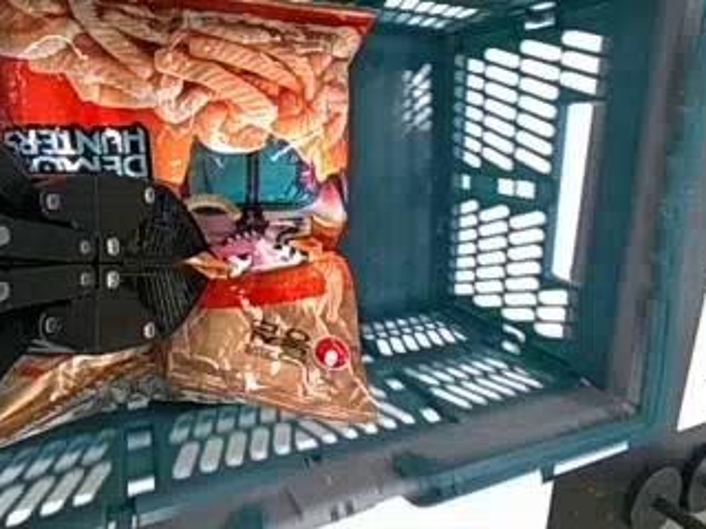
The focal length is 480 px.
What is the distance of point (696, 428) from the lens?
207.8cm

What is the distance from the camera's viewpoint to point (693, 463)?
2.12 m

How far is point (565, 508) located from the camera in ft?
5.86

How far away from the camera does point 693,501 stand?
7.079 ft

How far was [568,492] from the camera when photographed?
1772 mm

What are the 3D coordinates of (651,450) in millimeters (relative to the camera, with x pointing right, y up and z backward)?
(1242, -776, -1961)

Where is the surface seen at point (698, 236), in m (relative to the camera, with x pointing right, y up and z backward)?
(1.293, 0.104, -1.762)

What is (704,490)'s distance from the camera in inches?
86.03

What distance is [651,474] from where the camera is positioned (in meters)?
1.96

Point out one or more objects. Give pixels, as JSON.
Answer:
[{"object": "snack bag", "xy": [270, 358]}]

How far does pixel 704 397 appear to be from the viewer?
80.58 inches
